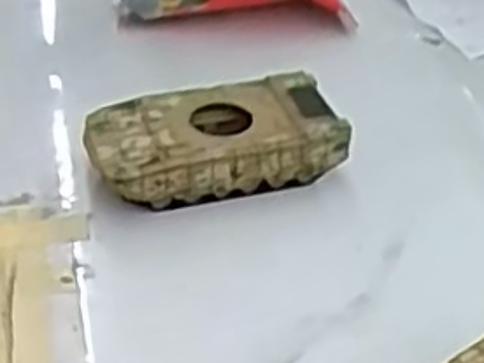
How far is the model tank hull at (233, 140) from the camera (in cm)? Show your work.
Endpoints: (90, 164), (348, 122)
True size ≈ 10.2 cm
Size in pixels = √((348 - 90)² + (164 - 122)²) = 261 px
Focal length ≈ 1040 px
Distance = focal length · true size / size in pixels = 1040 · 10.2 / 261 = 40.6 cm
